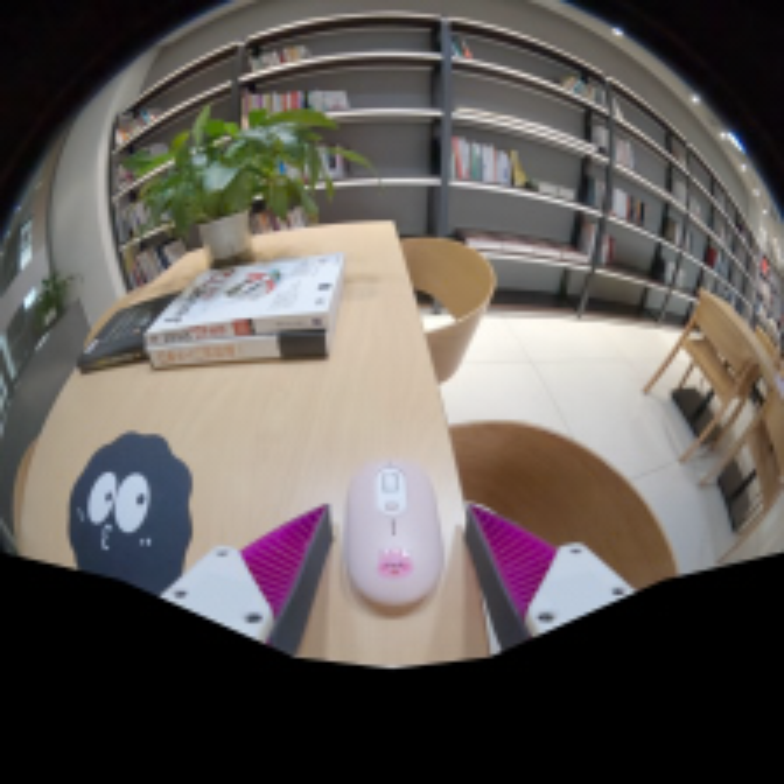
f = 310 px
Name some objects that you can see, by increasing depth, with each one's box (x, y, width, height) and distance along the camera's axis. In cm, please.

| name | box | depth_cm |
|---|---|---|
| pink computer mouse | [343, 458, 101, 148] | 15.7 |
| wooden chair | [452, 420, 224, 168] | 29.4 |
| white book | [147, 329, 185, 39] | 32.2 |
| white book | [144, 252, 199, 98] | 34.0 |
| wooden chair | [402, 238, 95, 144] | 70.8 |

